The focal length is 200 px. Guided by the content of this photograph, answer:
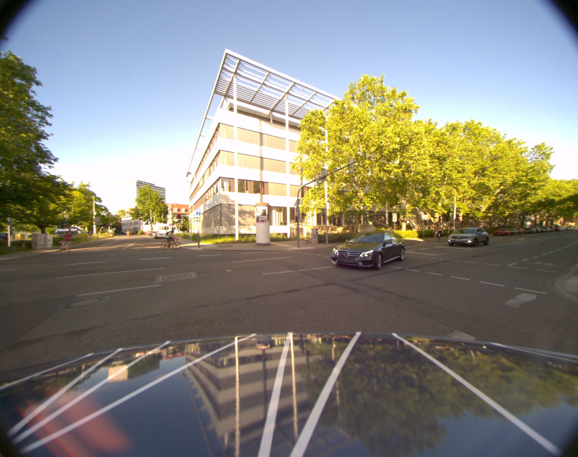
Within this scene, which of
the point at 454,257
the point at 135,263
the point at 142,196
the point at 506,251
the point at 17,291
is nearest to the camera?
the point at 17,291

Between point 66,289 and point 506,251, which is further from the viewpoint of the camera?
point 506,251

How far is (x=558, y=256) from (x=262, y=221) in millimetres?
20476

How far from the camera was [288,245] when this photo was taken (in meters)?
20.5

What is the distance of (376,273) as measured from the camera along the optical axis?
25.3ft

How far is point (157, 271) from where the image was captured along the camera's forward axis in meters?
8.57

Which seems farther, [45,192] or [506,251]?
[45,192]

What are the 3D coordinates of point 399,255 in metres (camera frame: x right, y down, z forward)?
(4.97, 1.13, 9.22)

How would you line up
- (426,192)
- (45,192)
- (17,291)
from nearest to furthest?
(17,291) → (45,192) → (426,192)

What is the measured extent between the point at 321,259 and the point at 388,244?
3934 mm

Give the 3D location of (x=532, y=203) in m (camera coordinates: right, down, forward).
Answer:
(60.06, -6.70, 50.25)

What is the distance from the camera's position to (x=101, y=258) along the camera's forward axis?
1293 centimetres

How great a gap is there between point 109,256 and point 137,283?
33.3 ft

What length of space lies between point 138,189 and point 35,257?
7596cm

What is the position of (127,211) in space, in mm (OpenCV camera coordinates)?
(-61748, -7163, 76997)

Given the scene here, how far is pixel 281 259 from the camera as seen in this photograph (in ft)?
37.7

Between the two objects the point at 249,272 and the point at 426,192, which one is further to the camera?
the point at 426,192

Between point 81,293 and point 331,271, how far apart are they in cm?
776

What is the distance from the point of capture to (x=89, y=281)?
697 cm

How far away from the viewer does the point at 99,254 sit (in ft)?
48.4

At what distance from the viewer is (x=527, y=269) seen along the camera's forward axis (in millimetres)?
8726

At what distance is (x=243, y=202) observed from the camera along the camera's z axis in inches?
1170

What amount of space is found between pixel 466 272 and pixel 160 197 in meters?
90.9
